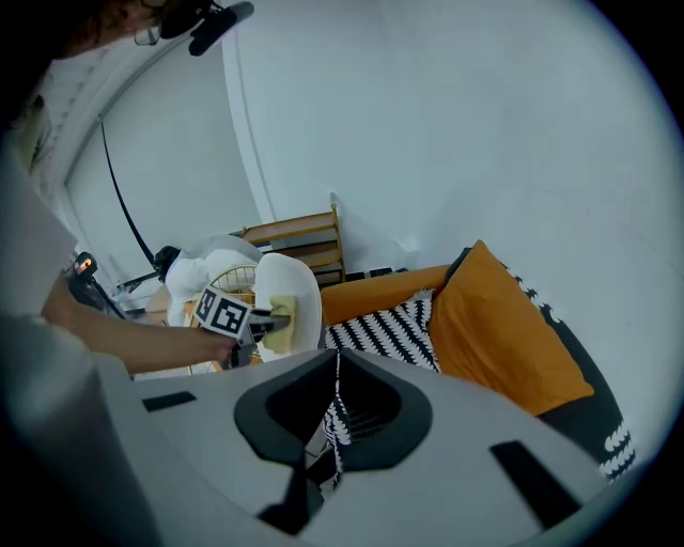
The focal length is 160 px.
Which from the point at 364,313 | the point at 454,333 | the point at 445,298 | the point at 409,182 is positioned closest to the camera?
the point at 454,333

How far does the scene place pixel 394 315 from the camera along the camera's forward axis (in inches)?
24.94

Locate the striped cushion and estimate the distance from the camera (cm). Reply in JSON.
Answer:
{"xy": [379, 330], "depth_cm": 60.3}

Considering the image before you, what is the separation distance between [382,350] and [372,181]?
1.041 metres

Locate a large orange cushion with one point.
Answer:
(497, 322)

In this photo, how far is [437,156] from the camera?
25.65 inches

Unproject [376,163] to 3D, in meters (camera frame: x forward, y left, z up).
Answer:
(0.964, -0.228, 0.721)

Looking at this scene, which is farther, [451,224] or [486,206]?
[451,224]

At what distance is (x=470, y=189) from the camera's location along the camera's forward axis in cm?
52.2

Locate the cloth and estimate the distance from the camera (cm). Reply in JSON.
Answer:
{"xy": [282, 340], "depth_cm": 36.1}

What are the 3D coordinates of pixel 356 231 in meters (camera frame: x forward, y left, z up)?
(1.244, -0.105, 0.308)

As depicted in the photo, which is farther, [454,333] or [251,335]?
[454,333]

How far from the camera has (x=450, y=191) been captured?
0.652m

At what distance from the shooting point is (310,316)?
34.7cm

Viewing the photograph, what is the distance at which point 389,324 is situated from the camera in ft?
2.013

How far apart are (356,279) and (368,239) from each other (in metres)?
0.388

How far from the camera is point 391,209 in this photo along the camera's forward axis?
1.160 meters

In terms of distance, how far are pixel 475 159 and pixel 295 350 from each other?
0.905m

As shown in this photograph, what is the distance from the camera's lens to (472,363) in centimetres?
35.1

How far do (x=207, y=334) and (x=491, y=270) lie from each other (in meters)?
0.702
